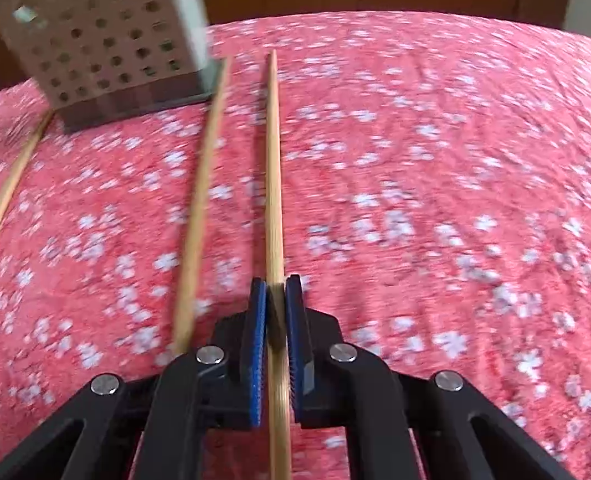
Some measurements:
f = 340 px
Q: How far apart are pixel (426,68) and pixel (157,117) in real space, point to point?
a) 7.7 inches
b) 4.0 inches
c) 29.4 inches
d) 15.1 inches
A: a
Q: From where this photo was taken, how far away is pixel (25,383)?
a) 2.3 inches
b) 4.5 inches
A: b
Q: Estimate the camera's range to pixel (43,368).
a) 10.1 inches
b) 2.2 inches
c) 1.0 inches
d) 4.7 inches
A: d
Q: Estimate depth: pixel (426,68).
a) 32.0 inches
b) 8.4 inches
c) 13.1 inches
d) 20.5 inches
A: b
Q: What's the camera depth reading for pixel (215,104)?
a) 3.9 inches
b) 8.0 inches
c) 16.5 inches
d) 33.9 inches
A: b
